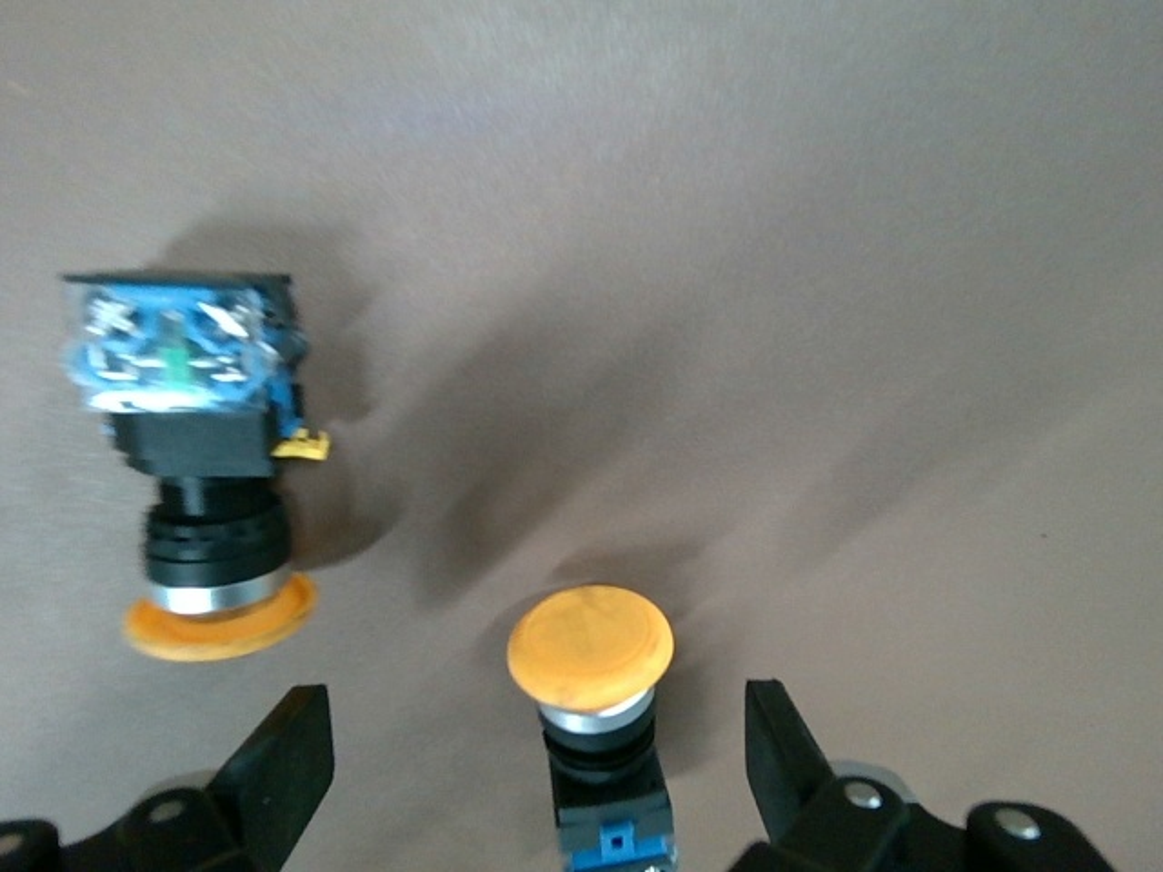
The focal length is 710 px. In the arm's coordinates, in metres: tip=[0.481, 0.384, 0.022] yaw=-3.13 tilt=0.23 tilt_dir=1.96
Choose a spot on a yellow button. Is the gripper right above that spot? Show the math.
Yellow button: at (591, 663)
Where the gripper would land: (539, 694)
Error right in the image ≈ 0.011 m
Error up in the image ≈ 0.011 m
Image right, in the arm's axes = (cos(yaw), sin(yaw)) = (cos(-3.13), sin(-3.13)) = (-1.000, -0.012)
Image up, in the arm's axes = (-sin(yaw), cos(yaw)) = (0.012, -1.000)
Move = error right × image right + error up × image up = 0.011 × (-1.000, -0.012) + 0.011 × (0.012, -1.000) = (-0.011, -0.011) m
Goal = tip + move = (0.481, 0.384) + (-0.011, -0.011) = (0.470, 0.373) m
Length of the move = √((-0.011)² + (-0.011)²) = 0.016 m
Lined up (within 0.02 m)? 0.016 < 0.02, so yes
